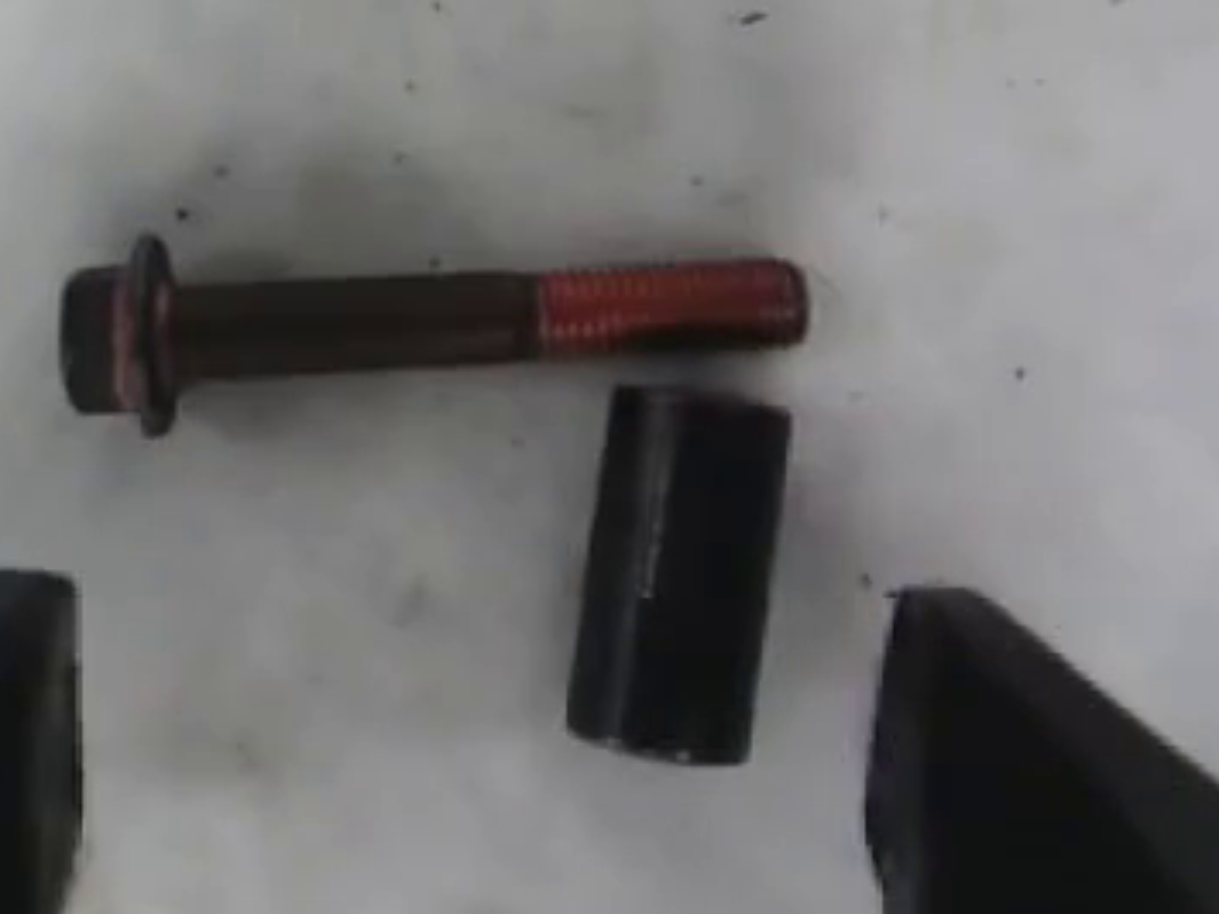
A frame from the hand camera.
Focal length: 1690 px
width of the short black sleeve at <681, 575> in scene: 0.7 inches
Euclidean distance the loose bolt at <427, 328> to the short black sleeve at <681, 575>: 1.4 inches
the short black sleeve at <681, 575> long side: 1.4 inches
